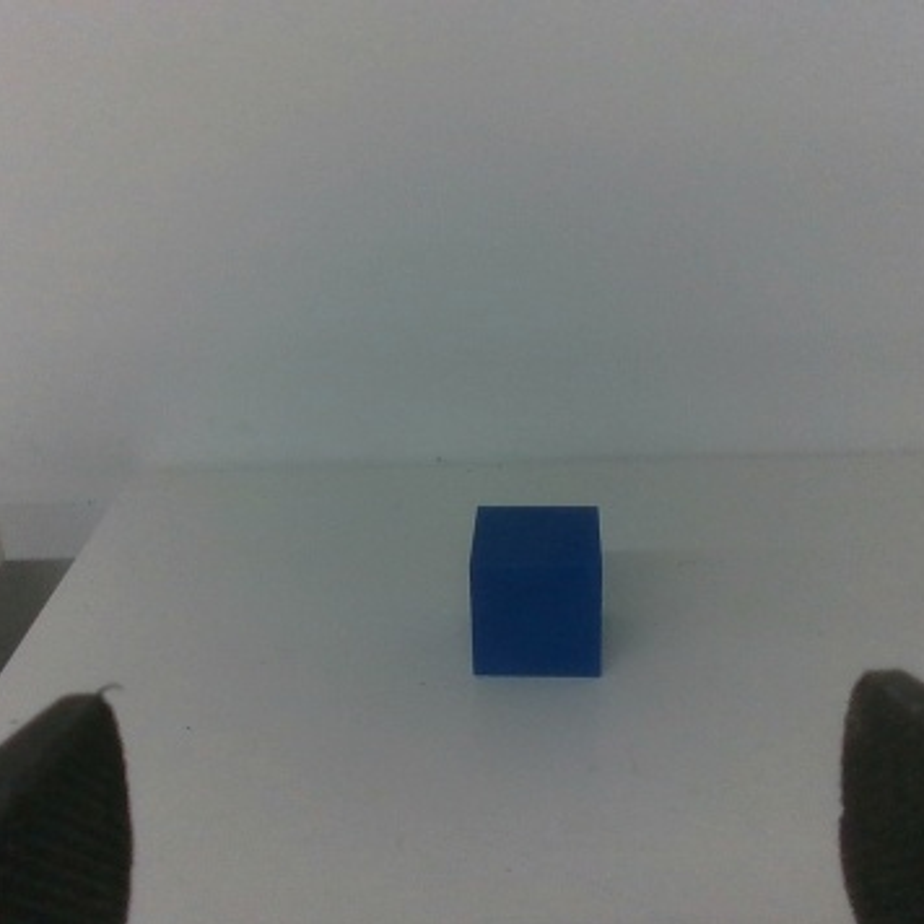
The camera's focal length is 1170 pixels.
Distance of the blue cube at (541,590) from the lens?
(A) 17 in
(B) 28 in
(A)

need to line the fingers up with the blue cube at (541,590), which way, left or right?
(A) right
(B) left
(A)

